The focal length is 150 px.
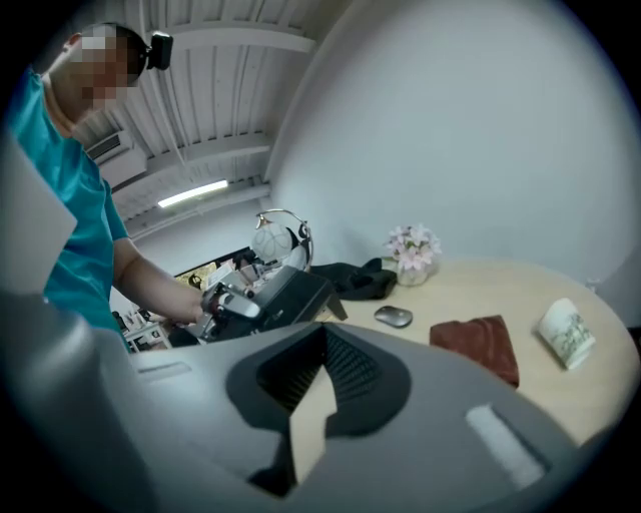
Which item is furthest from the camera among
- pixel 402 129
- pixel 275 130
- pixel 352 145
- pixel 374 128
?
pixel 275 130

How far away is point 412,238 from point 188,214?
3.638 m

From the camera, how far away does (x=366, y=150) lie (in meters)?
1.016

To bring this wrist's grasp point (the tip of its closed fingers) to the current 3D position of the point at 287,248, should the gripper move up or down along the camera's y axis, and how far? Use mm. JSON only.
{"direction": "up", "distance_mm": 63}

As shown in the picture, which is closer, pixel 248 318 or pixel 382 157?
pixel 248 318

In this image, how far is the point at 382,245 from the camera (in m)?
1.260

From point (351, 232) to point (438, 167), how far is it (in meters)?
0.976

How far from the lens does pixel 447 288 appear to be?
13.77 inches

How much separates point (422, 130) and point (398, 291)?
36.15 inches

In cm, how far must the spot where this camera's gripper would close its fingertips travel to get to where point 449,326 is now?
27.0

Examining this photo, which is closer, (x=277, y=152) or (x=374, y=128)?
(x=374, y=128)

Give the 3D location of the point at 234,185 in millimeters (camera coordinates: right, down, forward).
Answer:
(-2081, -1583, 3174)

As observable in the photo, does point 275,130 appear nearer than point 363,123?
No

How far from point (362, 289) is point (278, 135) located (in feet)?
7.459

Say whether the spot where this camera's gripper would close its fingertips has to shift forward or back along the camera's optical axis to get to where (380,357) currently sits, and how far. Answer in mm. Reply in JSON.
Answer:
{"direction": "back", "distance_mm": 41}

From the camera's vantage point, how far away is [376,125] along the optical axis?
85.5 cm

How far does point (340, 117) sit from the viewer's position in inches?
41.26

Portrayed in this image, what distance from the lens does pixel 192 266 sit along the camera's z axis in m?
2.975

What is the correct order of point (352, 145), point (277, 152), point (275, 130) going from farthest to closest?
1. point (277, 152)
2. point (275, 130)
3. point (352, 145)

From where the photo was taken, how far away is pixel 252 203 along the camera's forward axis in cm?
355.4

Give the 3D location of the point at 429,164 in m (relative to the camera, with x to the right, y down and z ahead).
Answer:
(0.630, -0.513, 0.711)

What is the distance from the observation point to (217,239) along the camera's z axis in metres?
3.221

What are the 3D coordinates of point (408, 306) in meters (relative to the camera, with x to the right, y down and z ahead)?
(0.231, 0.145, 0.363)

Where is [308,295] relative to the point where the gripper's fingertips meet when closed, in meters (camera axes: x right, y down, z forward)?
(-0.012, 0.010, 0.109)

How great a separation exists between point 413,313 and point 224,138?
2.837 m

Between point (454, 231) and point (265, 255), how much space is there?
1007 millimetres

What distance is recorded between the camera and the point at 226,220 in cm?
330.2
